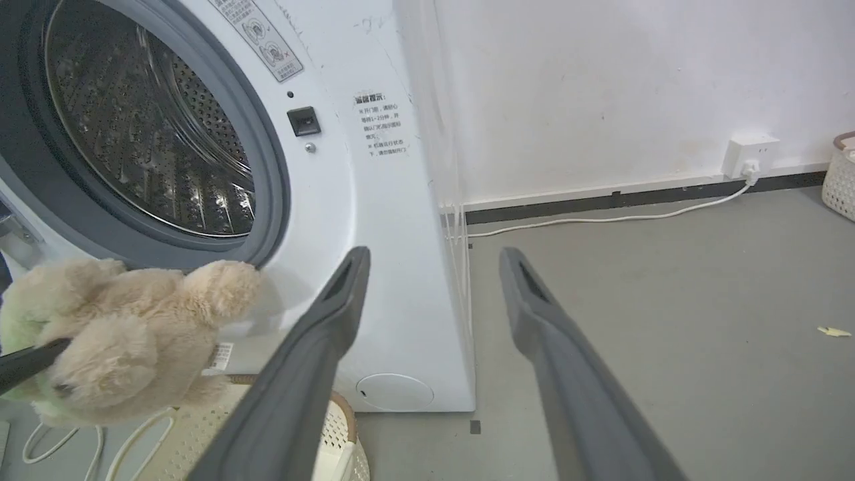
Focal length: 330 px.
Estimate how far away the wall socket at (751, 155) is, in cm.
69.9
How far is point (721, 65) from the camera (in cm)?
64.7
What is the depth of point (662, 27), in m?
0.618
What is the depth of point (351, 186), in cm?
29.2
